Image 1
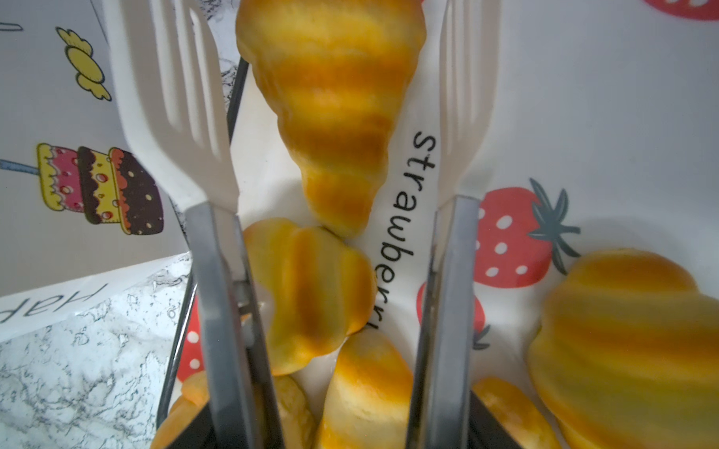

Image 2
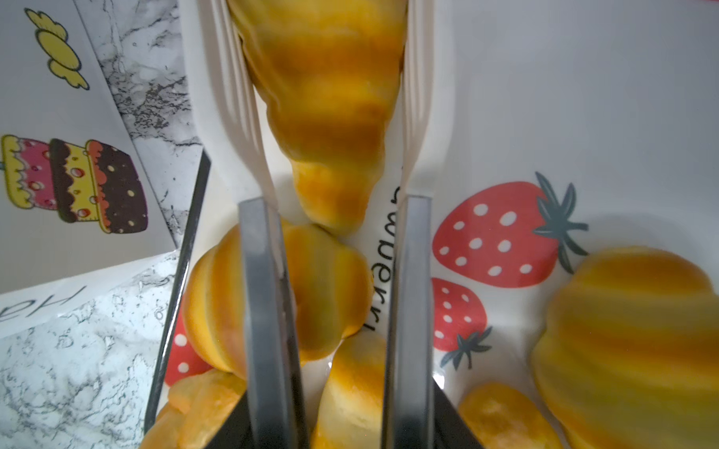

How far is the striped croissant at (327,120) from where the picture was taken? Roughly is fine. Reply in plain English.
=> Around 10 cm.
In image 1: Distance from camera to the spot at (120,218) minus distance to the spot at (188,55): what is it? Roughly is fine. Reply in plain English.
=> It's 7 cm deeper.
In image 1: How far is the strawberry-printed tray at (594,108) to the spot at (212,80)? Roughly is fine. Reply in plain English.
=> Estimated: 16 cm.
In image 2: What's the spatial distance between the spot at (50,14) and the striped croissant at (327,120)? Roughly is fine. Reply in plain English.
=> I'd say 18 cm.
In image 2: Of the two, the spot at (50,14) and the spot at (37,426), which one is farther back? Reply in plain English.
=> The spot at (37,426), by depth.
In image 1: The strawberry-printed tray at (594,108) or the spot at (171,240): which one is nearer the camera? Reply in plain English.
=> The strawberry-printed tray at (594,108) is nearer.
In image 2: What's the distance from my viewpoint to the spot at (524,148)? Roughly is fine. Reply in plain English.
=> Approximately 12 cm.
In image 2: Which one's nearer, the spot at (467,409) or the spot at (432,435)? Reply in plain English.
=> That's the spot at (432,435).
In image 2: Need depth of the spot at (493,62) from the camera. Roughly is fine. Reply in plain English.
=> Its depth is about 12 cm.
